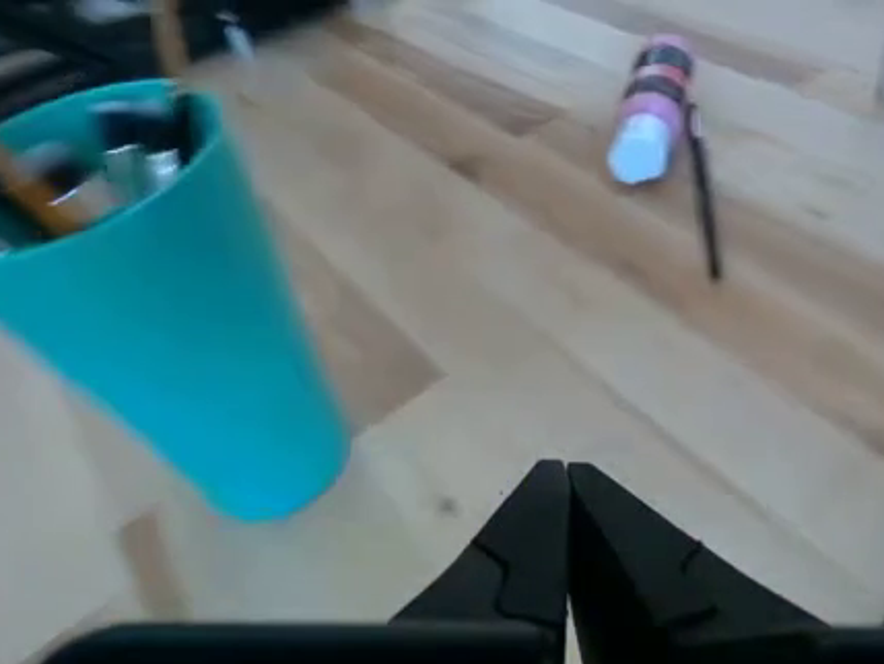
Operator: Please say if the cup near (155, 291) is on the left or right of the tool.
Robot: left
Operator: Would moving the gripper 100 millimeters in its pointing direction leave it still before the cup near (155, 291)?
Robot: nope
